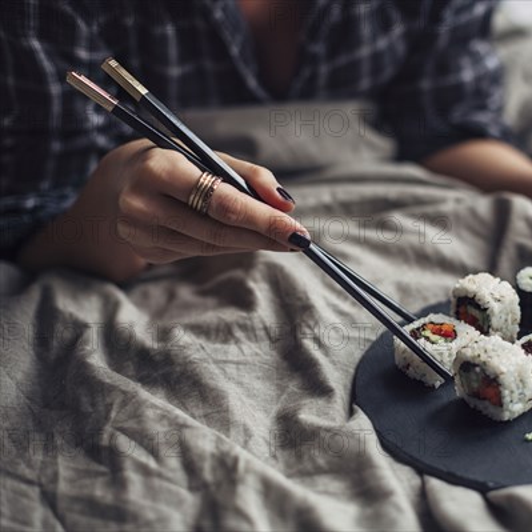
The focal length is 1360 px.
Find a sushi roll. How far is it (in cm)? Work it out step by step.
Location: (435, 344)
Edge pixels: (402, 371), (464, 323)
Size in the image = √((464 - 402)² + (371 - 323)²) = 78 px
Actual size ≈ 4.7 cm
Depth = focal length × actual size / size in the image = 1360 × 4.7 / 78 = 81.9 cm
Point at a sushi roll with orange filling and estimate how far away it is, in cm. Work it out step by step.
Location: (495, 378)
Edge pixels: (466, 347), (526, 411)
Size in the image = √((526 - 466)² + (411 - 347)²) = 88 px
Actual size ≈ 4.9 cm
Depth = focal length × actual size / size in the image = 1360 × 4.9 / 88 = 75.7 cm
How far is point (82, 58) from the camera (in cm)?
93.6
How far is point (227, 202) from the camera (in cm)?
75.2
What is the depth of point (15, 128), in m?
0.938
